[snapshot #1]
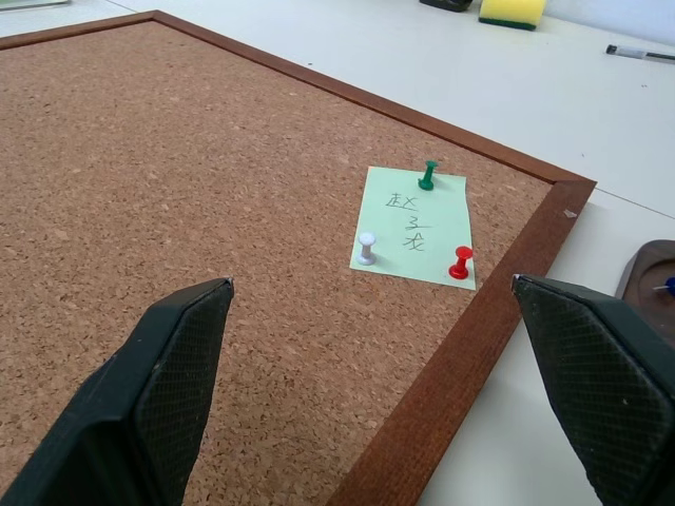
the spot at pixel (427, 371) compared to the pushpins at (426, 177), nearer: the spot at pixel (427, 371)
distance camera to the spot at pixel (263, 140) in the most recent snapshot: 23 centimeters
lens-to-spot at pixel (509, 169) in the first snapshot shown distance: 23 centimeters
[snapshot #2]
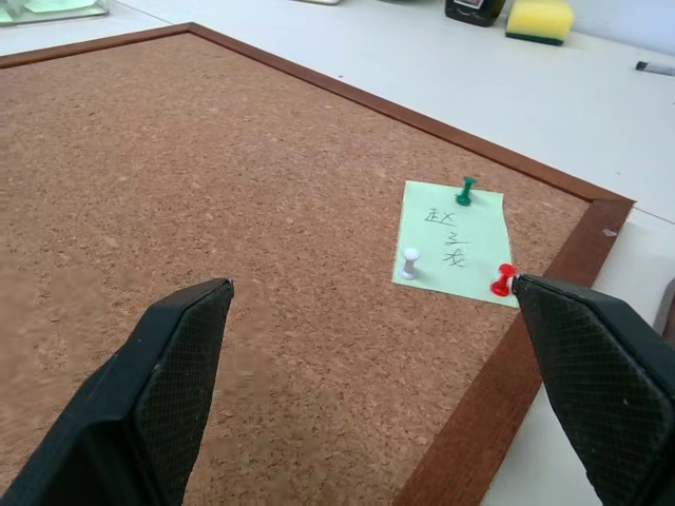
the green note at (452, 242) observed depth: 18 centimeters
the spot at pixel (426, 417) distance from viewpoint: 12 centimeters
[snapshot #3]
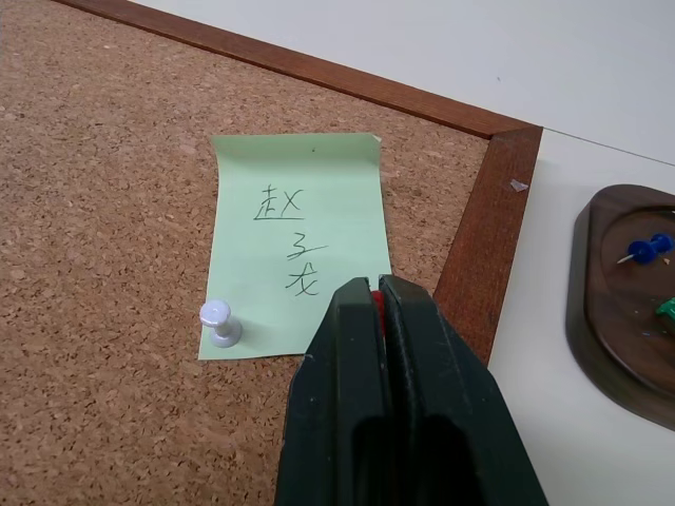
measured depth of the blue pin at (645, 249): 13 centimeters
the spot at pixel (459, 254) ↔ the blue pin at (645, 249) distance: 6 centimeters
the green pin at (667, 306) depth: 11 centimeters
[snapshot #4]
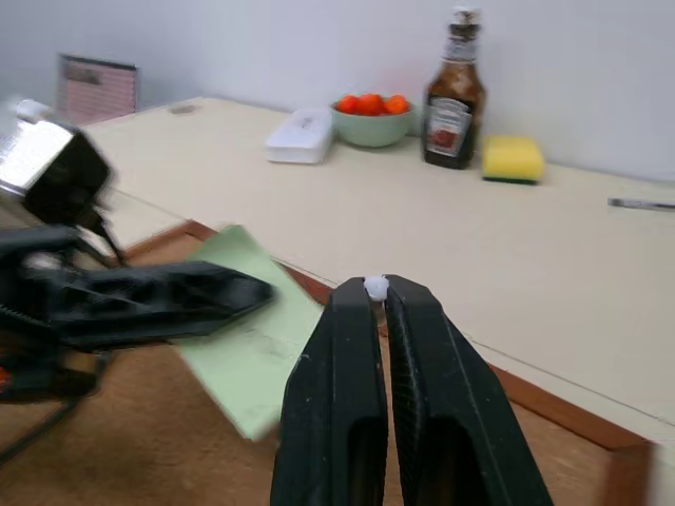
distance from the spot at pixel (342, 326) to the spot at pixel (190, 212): 41 centimeters
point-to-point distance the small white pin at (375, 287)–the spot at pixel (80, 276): 12 centimeters
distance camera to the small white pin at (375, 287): 10 centimeters
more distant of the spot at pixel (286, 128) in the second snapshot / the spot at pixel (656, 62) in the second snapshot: the spot at pixel (656, 62) in the second snapshot
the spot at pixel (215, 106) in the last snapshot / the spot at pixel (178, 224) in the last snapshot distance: 49 centimeters
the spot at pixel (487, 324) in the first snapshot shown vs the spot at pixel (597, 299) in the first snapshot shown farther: the spot at pixel (487, 324) in the first snapshot shown
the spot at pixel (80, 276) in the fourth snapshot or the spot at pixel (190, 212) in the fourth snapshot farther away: the spot at pixel (190, 212) in the fourth snapshot
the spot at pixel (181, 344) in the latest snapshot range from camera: 16 centimeters
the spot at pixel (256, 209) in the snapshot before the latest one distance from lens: 13 centimeters
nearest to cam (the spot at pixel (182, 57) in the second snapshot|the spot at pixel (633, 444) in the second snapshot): the spot at pixel (633, 444) in the second snapshot
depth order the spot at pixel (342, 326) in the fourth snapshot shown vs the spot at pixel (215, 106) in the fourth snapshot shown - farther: the spot at pixel (215, 106) in the fourth snapshot shown
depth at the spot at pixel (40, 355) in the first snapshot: 12 centimeters
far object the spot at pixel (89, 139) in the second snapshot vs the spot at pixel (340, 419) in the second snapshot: the spot at pixel (89, 139) in the second snapshot
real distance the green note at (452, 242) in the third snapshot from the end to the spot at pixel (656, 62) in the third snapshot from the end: 46 centimeters
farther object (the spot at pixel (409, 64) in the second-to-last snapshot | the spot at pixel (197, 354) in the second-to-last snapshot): the spot at pixel (409, 64) in the second-to-last snapshot
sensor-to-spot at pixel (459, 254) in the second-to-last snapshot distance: 12 centimeters
